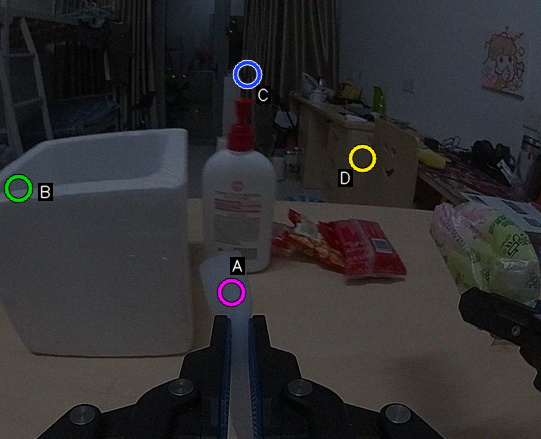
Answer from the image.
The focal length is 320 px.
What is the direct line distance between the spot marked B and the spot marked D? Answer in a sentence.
The spot marked B and the spot marked D sit about 64.7 in from each other.

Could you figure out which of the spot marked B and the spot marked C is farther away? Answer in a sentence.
Of the spot marked B and the spot marked C, the one farther from the camera is the spot marked C.

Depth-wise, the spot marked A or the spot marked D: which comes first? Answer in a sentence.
Depth-wise, of the spot marked A and the spot marked D, the nearer is the spot marked A.

